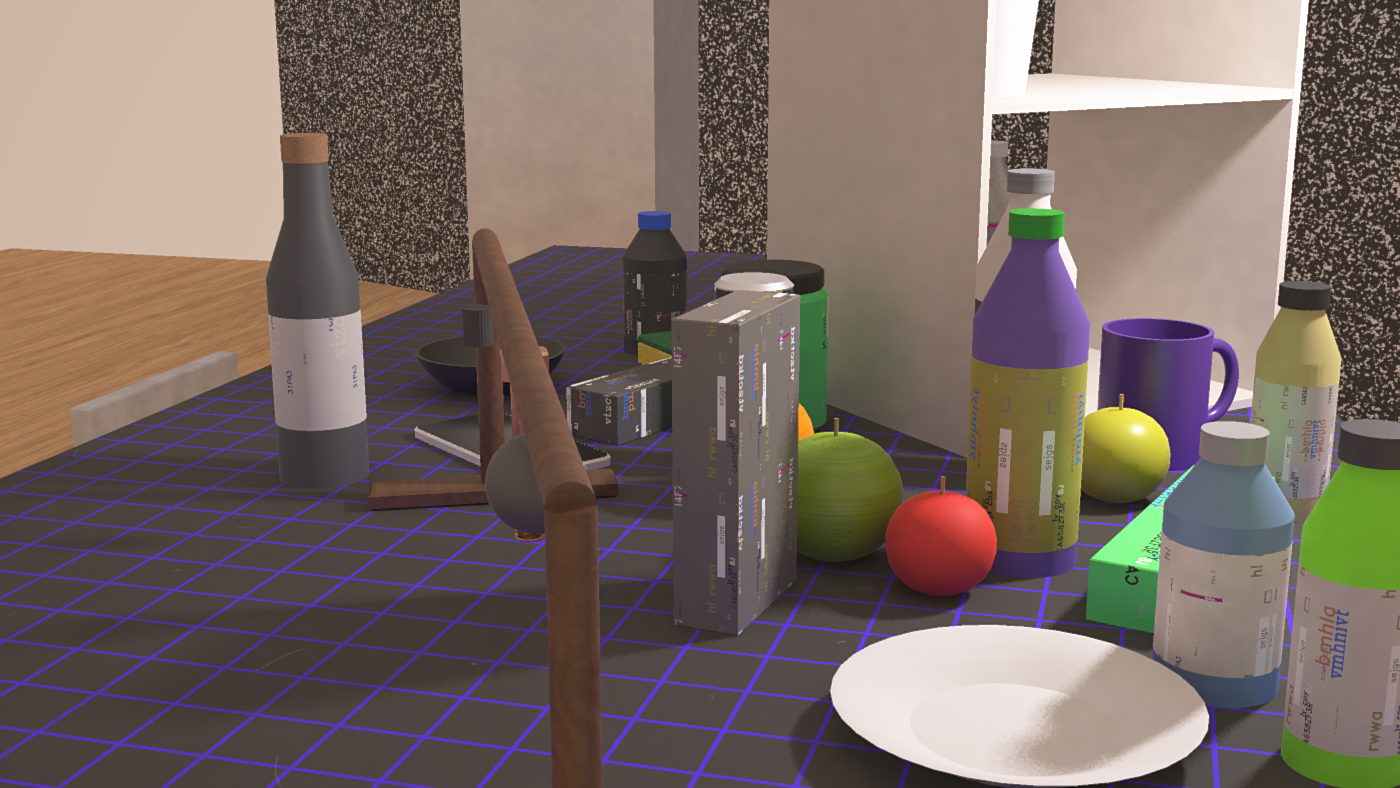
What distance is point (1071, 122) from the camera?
142.7 cm

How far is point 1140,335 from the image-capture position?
1150mm

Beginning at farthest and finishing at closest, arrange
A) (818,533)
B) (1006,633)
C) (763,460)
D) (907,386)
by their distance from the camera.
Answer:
1. (907,386)
2. (818,533)
3. (763,460)
4. (1006,633)

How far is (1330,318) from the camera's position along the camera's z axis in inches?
149.09

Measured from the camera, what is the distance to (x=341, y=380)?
1055 mm

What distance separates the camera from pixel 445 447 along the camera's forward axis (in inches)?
45.09

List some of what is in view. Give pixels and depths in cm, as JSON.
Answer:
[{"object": "bottle", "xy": [1298, 393], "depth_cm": 97.6}]

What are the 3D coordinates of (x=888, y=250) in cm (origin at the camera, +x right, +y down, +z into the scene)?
(13.9, -10.6, 118.2)

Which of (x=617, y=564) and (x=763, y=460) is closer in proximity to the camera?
(x=763, y=460)

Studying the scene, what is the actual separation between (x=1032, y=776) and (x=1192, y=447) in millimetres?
495

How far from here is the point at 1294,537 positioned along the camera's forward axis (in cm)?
96.7

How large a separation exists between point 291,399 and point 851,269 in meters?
0.43

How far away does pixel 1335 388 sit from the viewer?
3.223 feet

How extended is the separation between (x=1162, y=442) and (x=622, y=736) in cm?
45.9

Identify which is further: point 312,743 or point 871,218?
point 871,218

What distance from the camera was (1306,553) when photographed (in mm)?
663

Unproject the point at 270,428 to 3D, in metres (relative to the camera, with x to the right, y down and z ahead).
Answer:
(-0.326, 0.026, 1.211)

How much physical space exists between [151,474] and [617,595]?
1.317ft
